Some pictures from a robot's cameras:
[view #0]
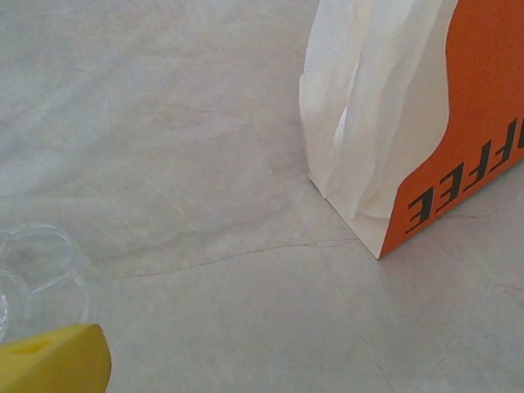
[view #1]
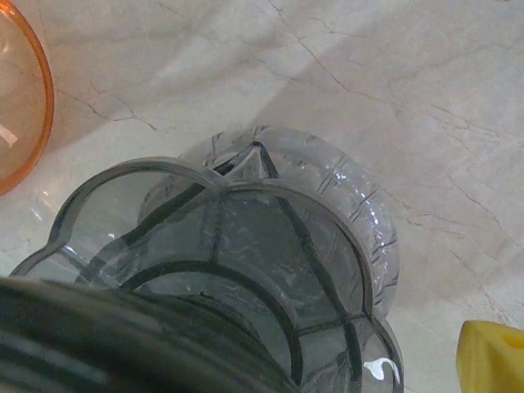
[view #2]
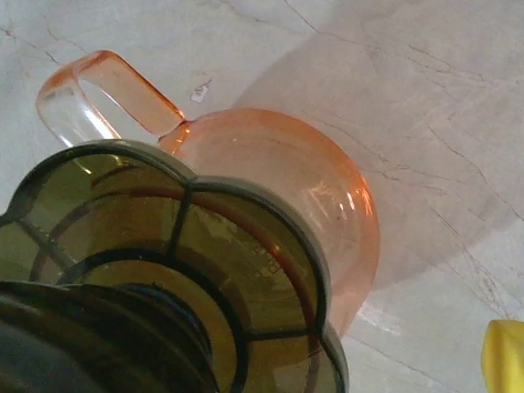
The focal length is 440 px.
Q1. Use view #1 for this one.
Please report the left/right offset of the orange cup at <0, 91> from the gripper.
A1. 14.7 centimetres left, roughly.

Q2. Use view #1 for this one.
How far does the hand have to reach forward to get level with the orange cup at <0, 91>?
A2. 12.8 centimetres or so.

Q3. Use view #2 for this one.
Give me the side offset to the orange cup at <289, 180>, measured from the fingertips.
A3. Approximately 1.3 centimetres left.

